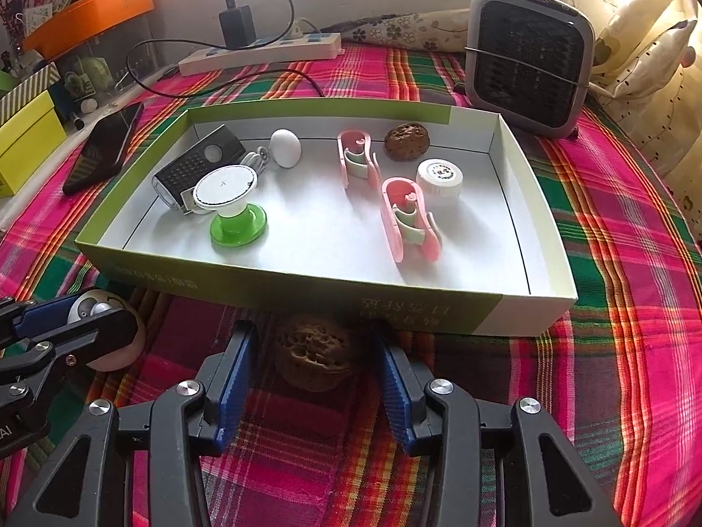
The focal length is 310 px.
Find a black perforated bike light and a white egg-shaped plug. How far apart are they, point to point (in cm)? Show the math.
Black perforated bike light: at (193, 165), depth ~ 18.3 cm
White egg-shaped plug: at (285, 148), depth ~ 18.8 cm
Difference in the image plane ~ 6.0 cm
Depth difference = 18.8 - 18.3 = 0.5 cm
Straight-line distance = sqrt(difference in the image plane**2 + depth difference**2) = sqrt(6.0**2 + 0.5**2) = 6.0 cm
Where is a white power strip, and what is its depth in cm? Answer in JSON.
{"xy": [258, 52], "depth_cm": 37.2}
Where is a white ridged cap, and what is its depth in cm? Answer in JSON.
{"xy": [438, 177], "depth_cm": 15.5}
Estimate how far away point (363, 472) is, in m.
0.092
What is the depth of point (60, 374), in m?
0.084
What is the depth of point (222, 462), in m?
0.098
